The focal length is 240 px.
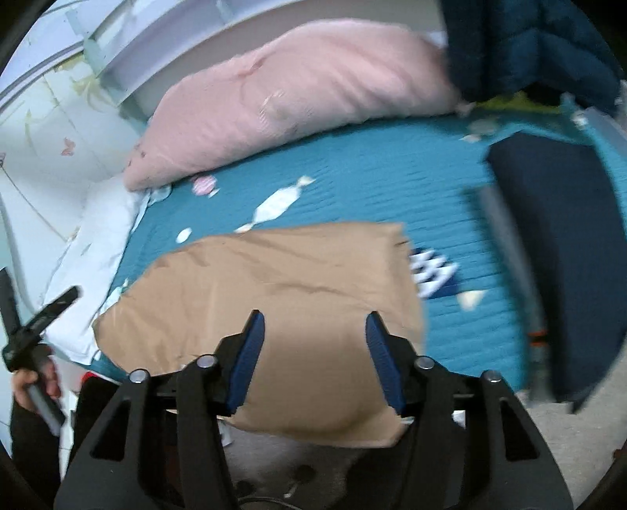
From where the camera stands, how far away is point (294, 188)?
0.471 m

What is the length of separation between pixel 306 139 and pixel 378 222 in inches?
12.96

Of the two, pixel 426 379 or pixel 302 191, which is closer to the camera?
pixel 426 379

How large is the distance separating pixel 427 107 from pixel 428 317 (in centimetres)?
44.4

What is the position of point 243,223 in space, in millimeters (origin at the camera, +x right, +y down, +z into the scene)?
(-139, -63, 465)

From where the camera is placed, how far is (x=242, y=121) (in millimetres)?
484

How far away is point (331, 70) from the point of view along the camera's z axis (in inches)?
15.48

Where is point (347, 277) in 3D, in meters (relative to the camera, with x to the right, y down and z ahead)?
(0.037, 0.023, 0.254)

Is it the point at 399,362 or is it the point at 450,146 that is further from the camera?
the point at 450,146

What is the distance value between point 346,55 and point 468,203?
388mm

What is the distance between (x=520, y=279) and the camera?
9.51 inches

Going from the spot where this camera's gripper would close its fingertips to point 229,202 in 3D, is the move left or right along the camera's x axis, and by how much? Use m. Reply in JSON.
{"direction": "left", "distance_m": 0.192}

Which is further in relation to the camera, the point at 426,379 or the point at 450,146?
the point at 450,146

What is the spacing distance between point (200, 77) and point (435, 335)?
2.983 ft

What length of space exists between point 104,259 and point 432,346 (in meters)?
0.796

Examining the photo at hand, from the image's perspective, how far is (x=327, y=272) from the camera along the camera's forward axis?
0.861ft

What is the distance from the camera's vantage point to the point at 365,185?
41.6cm

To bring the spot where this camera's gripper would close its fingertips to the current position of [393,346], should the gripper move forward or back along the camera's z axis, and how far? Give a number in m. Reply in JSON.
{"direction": "back", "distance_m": 0.042}

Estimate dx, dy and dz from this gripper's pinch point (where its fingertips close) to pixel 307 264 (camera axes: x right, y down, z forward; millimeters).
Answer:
(-7, -27, 143)

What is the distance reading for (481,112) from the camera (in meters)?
0.441

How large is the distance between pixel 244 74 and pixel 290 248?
542 mm

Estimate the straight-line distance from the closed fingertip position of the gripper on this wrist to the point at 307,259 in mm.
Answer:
151

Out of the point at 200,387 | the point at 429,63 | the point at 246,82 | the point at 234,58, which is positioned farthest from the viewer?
the point at 234,58

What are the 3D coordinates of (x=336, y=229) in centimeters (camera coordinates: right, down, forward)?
(2.9, -3.2, 29.5)

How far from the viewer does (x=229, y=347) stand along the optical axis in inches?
3.39

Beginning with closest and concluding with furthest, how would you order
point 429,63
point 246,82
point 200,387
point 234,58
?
point 200,387 → point 429,63 → point 246,82 → point 234,58

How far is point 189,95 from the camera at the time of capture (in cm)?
52.6
